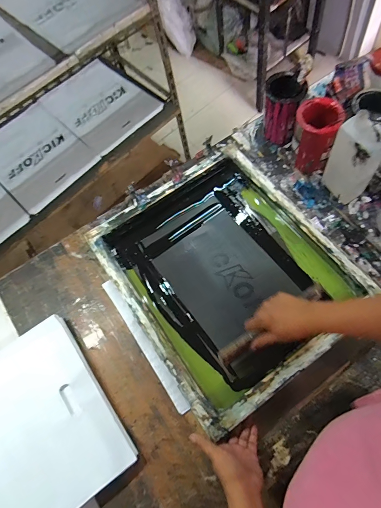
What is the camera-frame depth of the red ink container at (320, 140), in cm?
79.4
